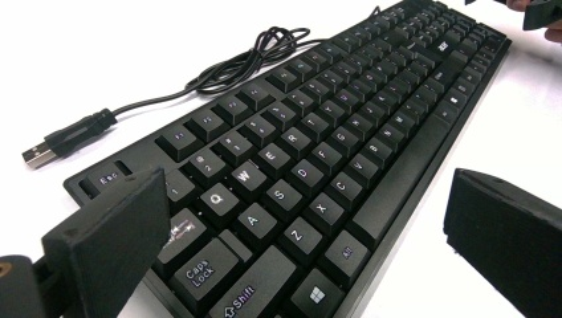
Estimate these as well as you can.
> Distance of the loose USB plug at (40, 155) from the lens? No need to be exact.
0.14 m
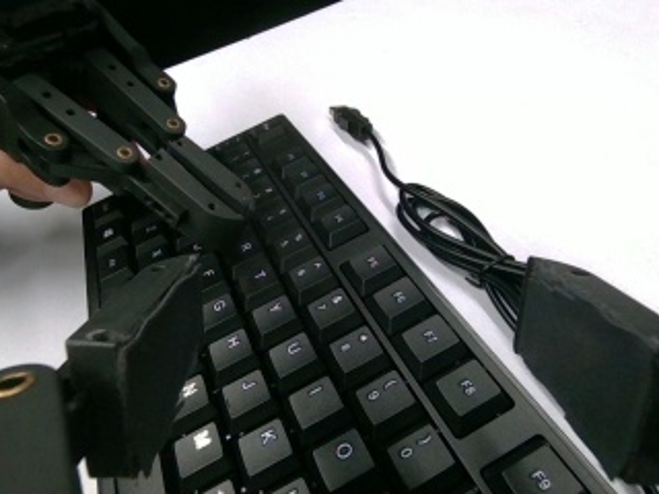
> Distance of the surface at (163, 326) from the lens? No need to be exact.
0.08 m
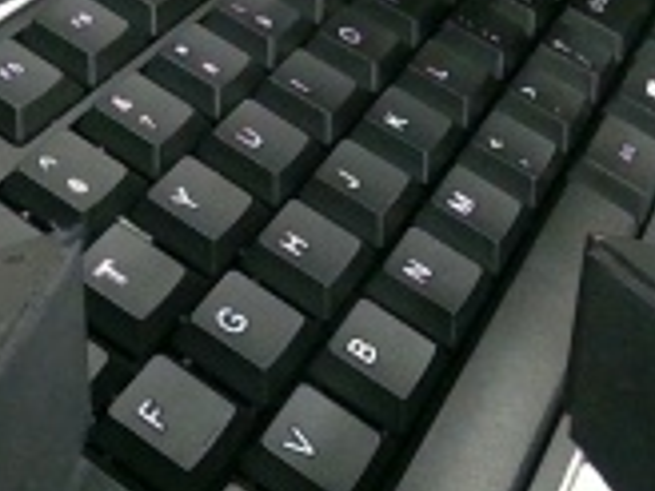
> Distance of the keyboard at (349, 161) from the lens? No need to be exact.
0.16 m
